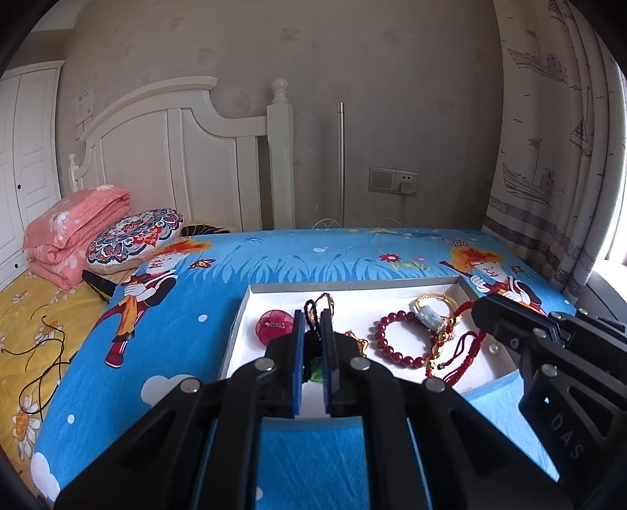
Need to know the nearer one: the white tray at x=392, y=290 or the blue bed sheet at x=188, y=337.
The blue bed sheet.
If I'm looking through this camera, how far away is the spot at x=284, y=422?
147 mm.
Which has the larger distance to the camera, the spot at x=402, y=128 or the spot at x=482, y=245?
The spot at x=402, y=128.
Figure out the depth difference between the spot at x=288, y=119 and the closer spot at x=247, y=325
431 mm.
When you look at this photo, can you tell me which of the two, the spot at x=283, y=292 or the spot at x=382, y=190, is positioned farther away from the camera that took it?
The spot at x=382, y=190.
